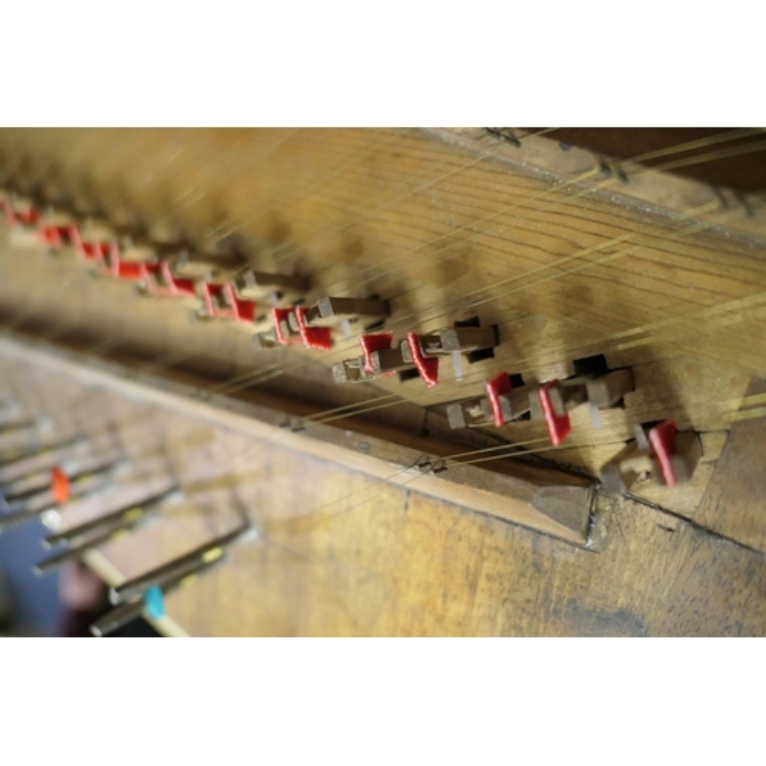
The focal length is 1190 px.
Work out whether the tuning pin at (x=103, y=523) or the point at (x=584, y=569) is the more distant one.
The tuning pin at (x=103, y=523) lies farther out.
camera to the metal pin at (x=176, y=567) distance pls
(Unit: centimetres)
It's about 21.8 centimetres away.
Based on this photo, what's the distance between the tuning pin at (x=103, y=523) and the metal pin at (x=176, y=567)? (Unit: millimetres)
approx 22 millimetres
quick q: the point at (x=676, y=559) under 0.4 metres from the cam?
yes
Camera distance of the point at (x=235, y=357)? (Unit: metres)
I'd say 0.215 metres.
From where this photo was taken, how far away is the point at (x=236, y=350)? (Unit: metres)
It's 0.215 metres away.
